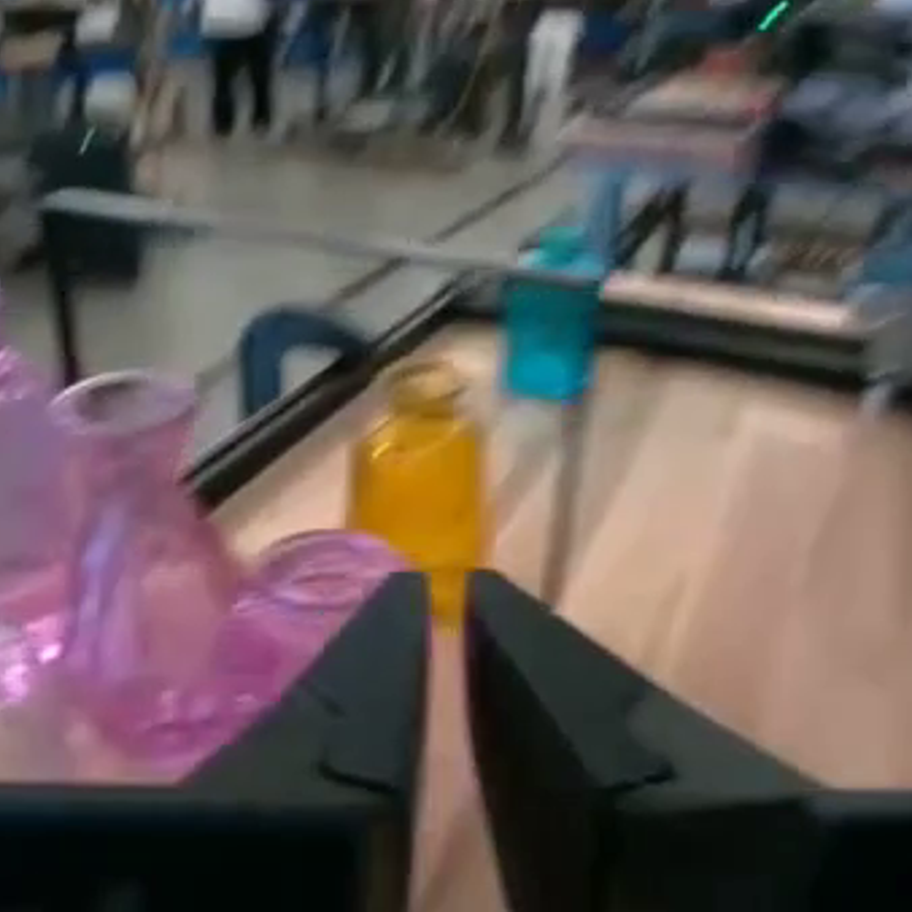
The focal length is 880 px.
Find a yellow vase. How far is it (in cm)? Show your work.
Location: (416, 465)
Endpoints: (349, 493), (487, 493)
Span in pixels = 487 - 349 = 138 px
Actual span ≈ 5.6 cm
Distance from the camera = focal length * actual span / span in pixels = 880 * 5.6 / 138 = 35.7 cm
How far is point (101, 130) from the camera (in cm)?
329.7
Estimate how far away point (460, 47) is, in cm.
493.6
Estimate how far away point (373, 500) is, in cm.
35.5
